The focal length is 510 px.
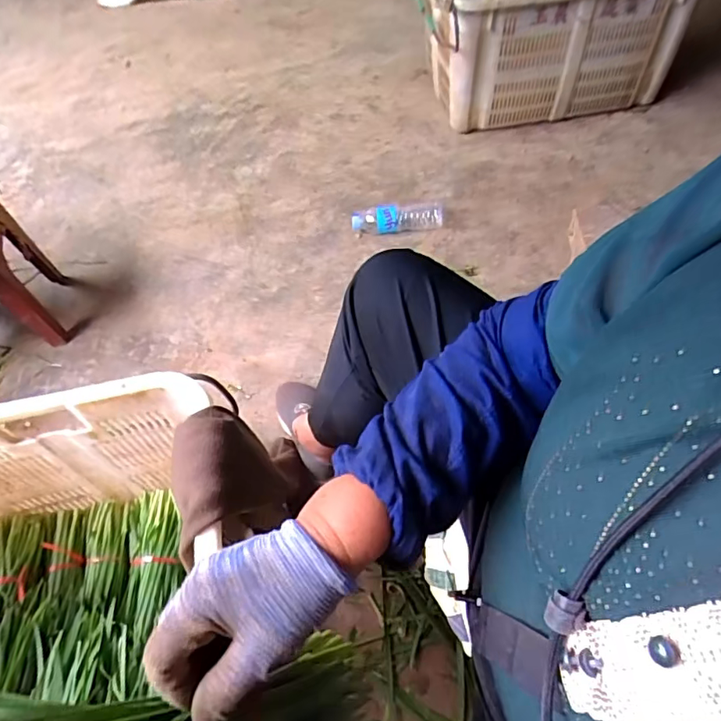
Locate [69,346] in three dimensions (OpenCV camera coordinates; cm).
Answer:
(-66.2, -3.1, 116.7)

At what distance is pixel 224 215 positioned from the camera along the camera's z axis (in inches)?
54.99

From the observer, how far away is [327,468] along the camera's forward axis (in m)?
0.88

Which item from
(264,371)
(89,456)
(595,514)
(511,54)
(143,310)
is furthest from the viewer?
(511,54)

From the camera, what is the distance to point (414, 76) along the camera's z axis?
177.5 centimetres

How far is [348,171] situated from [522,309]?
3.972ft

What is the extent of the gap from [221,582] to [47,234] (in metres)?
1.44

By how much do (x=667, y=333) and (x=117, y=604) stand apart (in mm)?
789

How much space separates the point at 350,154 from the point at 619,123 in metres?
0.81

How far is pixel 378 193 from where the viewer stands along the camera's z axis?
1397mm

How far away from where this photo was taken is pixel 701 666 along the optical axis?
0.682 feet

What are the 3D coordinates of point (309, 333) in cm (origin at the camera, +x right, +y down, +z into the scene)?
(-11.2, -5.9, 112.2)

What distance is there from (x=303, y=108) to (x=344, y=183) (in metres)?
0.46

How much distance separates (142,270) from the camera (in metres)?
1.29

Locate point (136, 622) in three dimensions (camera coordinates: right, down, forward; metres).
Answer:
(-0.316, 0.370, 0.727)

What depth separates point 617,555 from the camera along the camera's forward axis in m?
0.24

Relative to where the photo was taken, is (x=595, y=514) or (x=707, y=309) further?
(x=595, y=514)

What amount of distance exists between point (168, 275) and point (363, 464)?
1.07 m

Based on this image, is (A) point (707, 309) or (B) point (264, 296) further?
(B) point (264, 296)

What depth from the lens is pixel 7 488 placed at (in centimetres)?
77.6

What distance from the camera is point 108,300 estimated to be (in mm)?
1251

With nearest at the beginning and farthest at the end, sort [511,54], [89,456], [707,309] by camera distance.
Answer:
[707,309], [89,456], [511,54]

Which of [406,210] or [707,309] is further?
[406,210]
